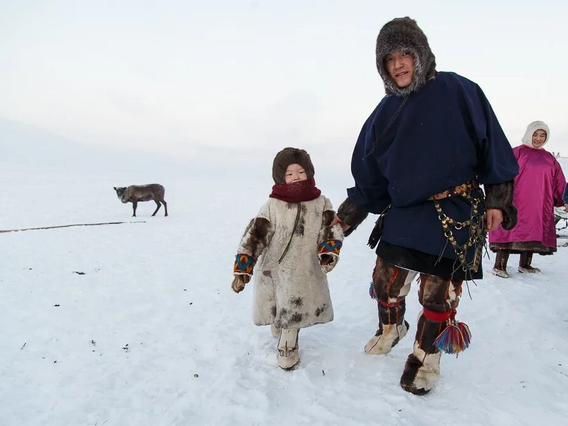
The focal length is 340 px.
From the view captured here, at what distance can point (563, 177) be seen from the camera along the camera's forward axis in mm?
4345

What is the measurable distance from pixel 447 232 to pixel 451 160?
16.0 inches

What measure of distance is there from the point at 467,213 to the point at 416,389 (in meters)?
1.12

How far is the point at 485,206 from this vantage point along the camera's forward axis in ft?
6.51

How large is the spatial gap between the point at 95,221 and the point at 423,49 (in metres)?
9.37

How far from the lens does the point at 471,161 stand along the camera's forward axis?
189 cm

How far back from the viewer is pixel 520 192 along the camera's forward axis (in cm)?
444

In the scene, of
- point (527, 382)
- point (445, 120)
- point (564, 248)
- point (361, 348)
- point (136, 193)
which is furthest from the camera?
point (136, 193)

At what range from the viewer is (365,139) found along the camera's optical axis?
2231 mm

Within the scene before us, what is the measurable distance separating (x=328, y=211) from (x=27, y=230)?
23.3ft

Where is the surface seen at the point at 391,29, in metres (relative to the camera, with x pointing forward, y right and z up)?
(1.93, 0.62, 1.06)

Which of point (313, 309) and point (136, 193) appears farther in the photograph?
point (136, 193)

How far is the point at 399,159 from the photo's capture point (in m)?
1.99

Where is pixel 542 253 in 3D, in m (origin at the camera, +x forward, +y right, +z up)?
(4.43, 3.42, -0.54)

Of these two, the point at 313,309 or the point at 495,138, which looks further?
the point at 313,309

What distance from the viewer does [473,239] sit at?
1.95 meters

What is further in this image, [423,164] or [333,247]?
[333,247]

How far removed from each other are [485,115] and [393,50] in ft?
2.12

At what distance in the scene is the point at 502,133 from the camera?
1942mm

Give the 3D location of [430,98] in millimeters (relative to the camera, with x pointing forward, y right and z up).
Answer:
(1902, 830, 649)

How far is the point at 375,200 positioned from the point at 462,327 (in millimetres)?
949

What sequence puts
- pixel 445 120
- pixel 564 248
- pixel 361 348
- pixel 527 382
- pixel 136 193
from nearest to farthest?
1. pixel 445 120
2. pixel 527 382
3. pixel 361 348
4. pixel 564 248
5. pixel 136 193

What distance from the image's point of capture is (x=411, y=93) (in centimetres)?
197
